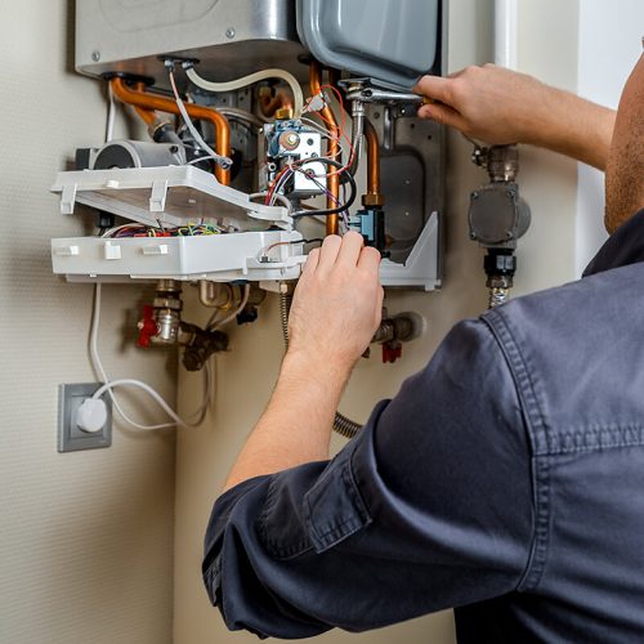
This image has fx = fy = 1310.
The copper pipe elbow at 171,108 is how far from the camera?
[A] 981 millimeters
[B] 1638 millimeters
[B]
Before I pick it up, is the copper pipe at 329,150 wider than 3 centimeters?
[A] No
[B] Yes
[A]
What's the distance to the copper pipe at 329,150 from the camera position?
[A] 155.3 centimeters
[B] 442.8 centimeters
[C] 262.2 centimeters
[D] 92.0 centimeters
[A]
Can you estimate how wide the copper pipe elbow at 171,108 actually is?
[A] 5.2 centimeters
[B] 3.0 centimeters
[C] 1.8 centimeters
[C]
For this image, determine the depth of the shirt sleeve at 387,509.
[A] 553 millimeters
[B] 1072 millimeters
[B]
